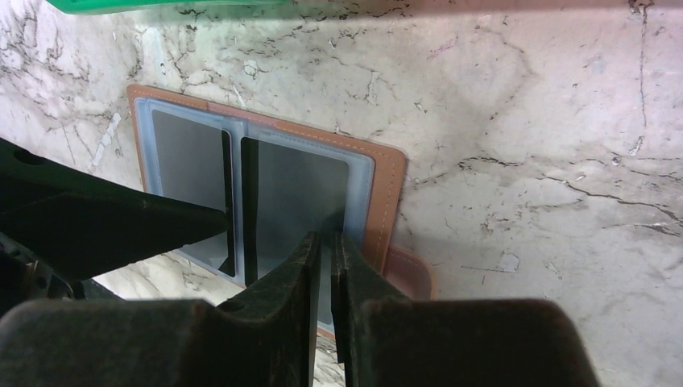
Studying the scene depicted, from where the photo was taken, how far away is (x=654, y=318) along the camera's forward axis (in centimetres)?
10.7

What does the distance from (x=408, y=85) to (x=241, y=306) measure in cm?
8.9

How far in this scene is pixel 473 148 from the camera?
117 mm

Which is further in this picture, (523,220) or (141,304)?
(523,220)

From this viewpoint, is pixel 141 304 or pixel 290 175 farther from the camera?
pixel 290 175

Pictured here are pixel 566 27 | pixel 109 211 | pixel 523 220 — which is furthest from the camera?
pixel 109 211

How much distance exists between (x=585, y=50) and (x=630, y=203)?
46mm

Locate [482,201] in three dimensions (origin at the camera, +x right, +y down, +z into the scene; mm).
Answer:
(48, 2, 122)

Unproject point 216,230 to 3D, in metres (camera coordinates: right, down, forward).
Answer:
(-0.062, 0.017, 0.169)

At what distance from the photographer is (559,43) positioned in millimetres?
96

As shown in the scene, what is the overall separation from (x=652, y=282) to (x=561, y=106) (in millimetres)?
60

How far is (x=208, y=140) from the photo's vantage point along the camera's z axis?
175 millimetres

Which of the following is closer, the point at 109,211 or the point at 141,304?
the point at 141,304

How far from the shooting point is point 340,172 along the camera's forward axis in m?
0.144

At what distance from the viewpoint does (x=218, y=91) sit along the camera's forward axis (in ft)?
0.543

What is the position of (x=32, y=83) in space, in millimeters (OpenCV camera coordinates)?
(-229, -83, 254)

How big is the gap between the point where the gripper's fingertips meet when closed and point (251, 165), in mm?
52

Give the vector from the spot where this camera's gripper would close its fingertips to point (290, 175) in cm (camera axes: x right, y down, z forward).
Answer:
(-1.7, -2.7, 0.7)

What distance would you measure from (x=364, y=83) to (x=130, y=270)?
0.256 meters

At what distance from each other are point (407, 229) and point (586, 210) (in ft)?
0.197

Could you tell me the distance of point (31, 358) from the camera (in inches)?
1.20

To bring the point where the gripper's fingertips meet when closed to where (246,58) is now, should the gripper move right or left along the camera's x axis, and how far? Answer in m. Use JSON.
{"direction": "left", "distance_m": 0.036}

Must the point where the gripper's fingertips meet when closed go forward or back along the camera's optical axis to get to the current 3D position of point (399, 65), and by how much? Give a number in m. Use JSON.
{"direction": "back", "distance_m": 0.029}

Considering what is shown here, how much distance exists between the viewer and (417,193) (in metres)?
0.133

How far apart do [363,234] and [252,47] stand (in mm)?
92

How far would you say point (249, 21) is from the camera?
0.144m

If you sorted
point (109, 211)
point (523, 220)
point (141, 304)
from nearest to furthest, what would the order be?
point (141, 304) < point (523, 220) < point (109, 211)
